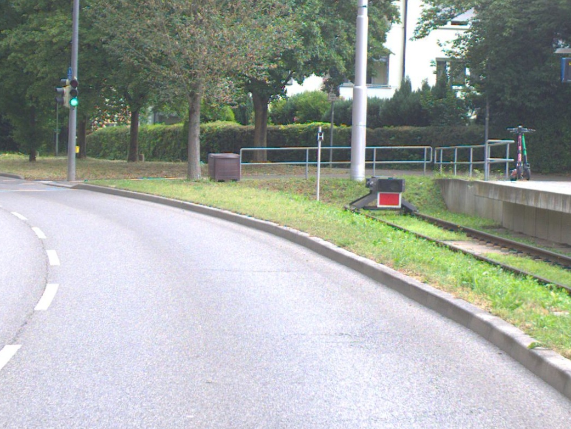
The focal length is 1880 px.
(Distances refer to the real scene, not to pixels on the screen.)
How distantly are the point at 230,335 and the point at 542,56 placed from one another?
154ft

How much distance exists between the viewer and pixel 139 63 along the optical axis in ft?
195

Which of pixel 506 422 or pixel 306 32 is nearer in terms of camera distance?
pixel 506 422

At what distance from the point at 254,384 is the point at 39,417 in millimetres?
1896

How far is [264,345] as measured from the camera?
14.0 metres

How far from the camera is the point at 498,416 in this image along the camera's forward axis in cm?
1070

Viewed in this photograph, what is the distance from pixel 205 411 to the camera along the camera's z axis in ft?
35.2

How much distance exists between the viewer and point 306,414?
34.6 ft

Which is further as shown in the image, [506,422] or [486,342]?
[486,342]

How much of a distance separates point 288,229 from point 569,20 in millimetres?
31912

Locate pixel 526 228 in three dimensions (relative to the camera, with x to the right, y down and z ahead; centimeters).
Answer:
(544, 31, 4242)

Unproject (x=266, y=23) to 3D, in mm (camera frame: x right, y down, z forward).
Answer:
(-469, -4723, 46837)

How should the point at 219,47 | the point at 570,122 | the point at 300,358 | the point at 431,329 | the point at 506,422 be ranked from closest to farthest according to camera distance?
1. the point at 506,422
2. the point at 300,358
3. the point at 431,329
4. the point at 219,47
5. the point at 570,122

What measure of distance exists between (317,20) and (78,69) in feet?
45.7

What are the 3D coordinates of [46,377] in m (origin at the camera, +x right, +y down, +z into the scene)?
(-1.55, 1.04, 12.16)

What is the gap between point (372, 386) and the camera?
467 inches

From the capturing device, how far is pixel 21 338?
47.4 ft

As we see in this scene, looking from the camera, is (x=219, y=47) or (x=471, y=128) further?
(x=471, y=128)

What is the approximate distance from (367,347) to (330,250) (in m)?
11.1

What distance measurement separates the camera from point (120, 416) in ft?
34.4

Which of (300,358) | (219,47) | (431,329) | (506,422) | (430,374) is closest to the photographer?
(506,422)

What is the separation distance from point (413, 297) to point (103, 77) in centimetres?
4511

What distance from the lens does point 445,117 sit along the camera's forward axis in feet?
214
